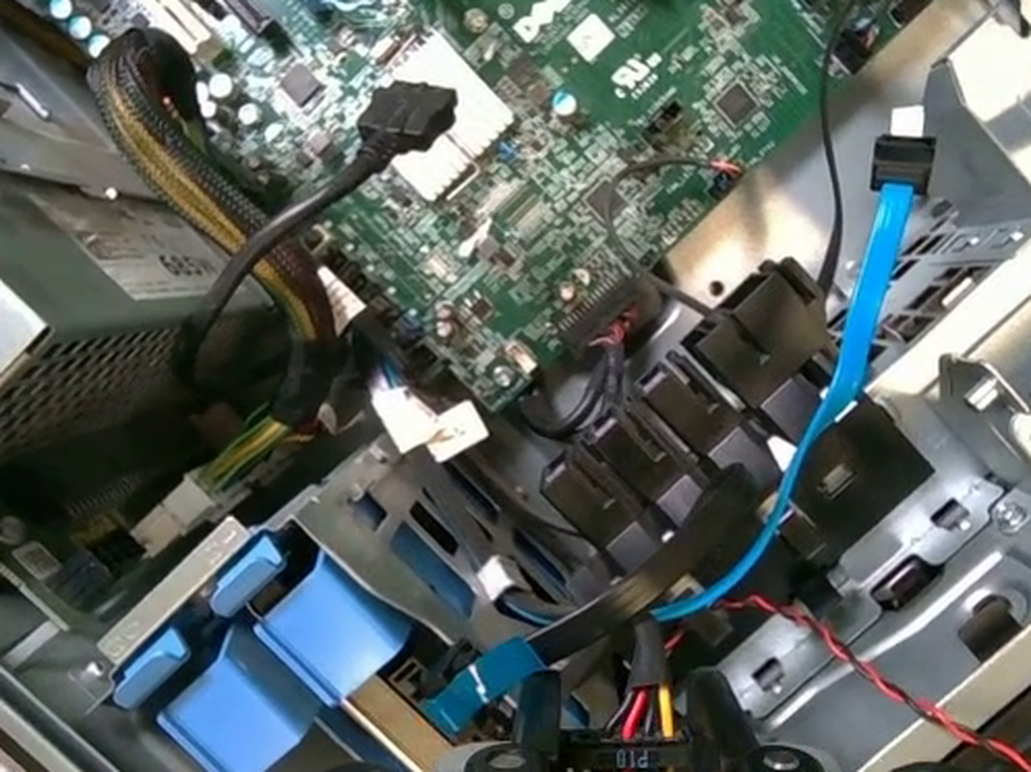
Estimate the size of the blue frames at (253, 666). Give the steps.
True size ≈ 5.4 cm
Edge pixels: (176, 742), (347, 576)
Apparent size = √((347 - 176)² + (742 - 576)²) = 238 px
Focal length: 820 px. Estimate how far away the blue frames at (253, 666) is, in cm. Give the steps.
Distance = focal length · true size / apparent size = 820 · 5.4 / 238 = 18.6 cm
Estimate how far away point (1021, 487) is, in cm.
21.6
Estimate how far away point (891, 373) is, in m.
0.23
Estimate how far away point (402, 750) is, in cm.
19.0
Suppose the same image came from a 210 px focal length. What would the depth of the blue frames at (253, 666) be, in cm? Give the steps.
Distance = focal length · true size / apparent size = 210 · 5.4 / 238 = 4.8 cm
